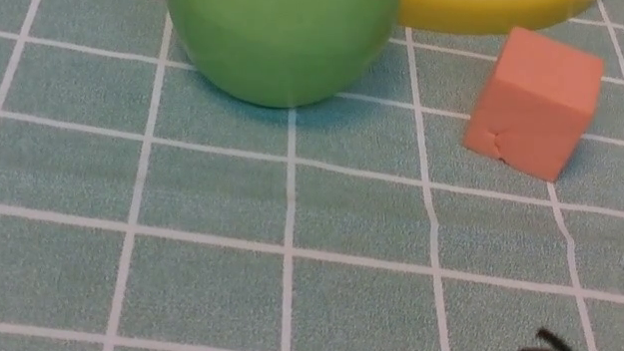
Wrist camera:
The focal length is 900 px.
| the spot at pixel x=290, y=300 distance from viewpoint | 26 cm. |
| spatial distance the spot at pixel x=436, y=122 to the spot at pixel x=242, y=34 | 9 cm. |
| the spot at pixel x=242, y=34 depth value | 28 cm. |
